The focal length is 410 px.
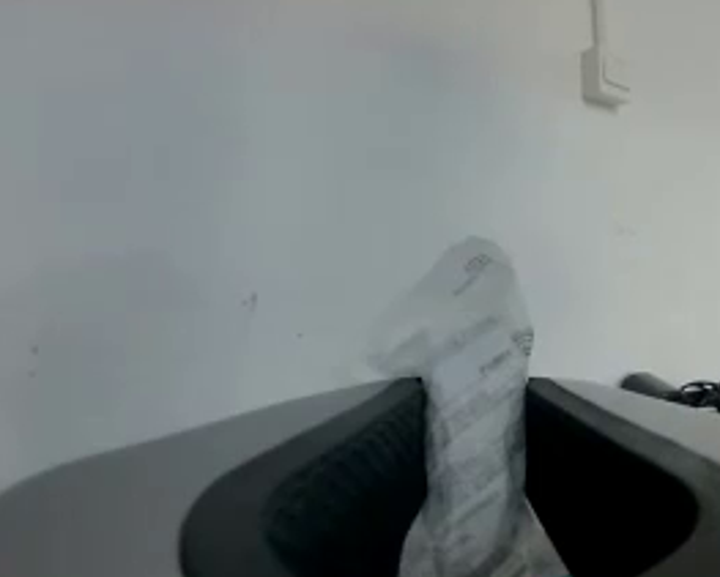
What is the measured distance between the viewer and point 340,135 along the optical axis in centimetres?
47.9

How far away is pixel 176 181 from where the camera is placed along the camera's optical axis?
17.71 inches

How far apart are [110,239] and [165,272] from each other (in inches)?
2.72

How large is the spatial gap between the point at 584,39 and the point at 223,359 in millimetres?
718

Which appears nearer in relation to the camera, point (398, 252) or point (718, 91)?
point (398, 252)

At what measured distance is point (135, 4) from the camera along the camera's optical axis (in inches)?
15.83

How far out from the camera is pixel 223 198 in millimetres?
463

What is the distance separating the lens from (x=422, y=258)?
1.724 ft

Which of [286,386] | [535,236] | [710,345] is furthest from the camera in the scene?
[710,345]

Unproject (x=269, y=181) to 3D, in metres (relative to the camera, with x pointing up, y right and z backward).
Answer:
(0.118, -0.106, -0.471)

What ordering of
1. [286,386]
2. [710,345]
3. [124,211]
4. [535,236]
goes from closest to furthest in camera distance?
1. [124,211]
2. [286,386]
3. [535,236]
4. [710,345]

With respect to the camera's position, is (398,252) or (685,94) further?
(685,94)

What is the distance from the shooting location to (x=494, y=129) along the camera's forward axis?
20.54 inches

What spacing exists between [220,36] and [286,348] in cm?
36.9

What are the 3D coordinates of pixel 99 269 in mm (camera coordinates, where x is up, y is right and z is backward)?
(10, -284, -446)

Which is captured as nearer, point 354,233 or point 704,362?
point 354,233

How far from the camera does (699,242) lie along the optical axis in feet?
2.167

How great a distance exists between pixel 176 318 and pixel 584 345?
1.876 feet

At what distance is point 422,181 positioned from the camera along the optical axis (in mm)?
510

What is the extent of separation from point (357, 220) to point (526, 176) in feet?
0.843

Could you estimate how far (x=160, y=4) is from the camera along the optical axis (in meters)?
0.408

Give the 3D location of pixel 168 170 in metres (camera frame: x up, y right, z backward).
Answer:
(0.119, -0.215, -0.446)

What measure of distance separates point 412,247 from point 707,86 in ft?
2.618
